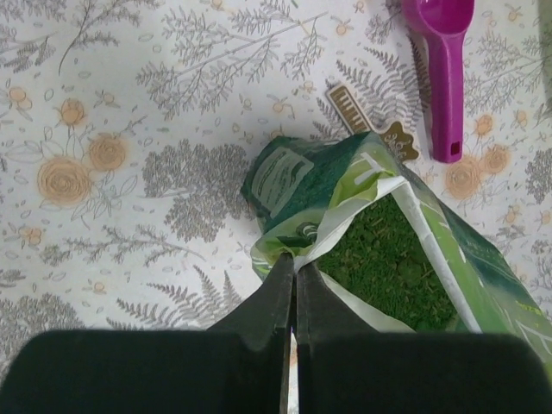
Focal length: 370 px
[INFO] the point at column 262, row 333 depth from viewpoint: 3 inches
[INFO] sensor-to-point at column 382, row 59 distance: 13 inches
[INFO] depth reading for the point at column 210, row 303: 14 inches
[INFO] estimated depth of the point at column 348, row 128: 13 inches
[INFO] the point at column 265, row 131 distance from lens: 13 inches
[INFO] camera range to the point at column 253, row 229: 13 inches
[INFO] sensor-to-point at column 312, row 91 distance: 13 inches
